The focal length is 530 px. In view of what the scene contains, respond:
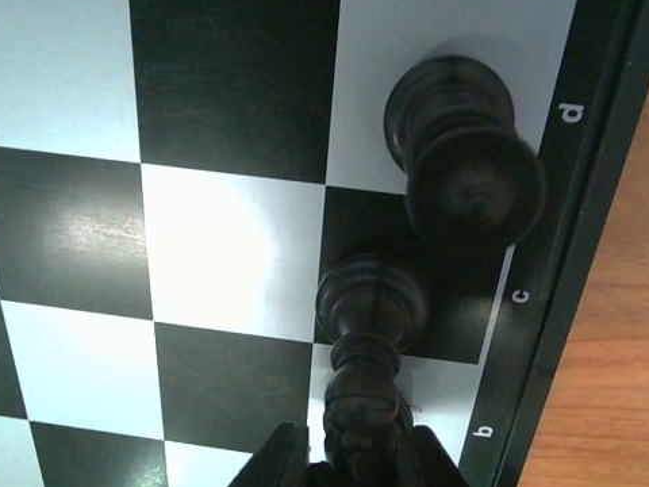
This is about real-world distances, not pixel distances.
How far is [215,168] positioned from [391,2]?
3.8cm

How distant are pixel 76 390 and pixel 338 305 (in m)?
0.066

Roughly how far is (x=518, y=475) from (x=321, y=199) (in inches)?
2.90

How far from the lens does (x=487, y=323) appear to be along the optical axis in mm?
95

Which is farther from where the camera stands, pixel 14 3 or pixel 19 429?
pixel 19 429

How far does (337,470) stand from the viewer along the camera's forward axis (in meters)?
0.074

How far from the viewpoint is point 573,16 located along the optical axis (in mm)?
74

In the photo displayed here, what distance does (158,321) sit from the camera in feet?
0.342

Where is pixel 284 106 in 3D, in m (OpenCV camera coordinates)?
(-0.006, -0.021, 0.084)

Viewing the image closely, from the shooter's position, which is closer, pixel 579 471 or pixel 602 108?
pixel 602 108

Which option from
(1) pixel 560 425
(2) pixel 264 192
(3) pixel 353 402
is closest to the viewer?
(3) pixel 353 402

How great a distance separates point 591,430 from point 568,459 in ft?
0.033

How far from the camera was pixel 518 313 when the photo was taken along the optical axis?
9.3cm

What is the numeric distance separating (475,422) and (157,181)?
0.076m

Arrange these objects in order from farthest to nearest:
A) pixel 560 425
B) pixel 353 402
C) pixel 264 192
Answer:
pixel 560 425, pixel 264 192, pixel 353 402

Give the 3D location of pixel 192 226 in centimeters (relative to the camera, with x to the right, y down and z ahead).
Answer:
(-2.3, -0.3, 9.5)

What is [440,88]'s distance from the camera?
69 mm

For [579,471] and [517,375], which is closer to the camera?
[517,375]

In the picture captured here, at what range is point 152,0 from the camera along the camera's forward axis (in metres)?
0.081

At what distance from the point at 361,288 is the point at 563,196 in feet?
0.117

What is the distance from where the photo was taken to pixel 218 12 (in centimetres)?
8.0

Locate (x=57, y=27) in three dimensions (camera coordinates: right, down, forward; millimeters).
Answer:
(-41, -33, 84)

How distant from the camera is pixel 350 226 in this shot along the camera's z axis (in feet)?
0.298
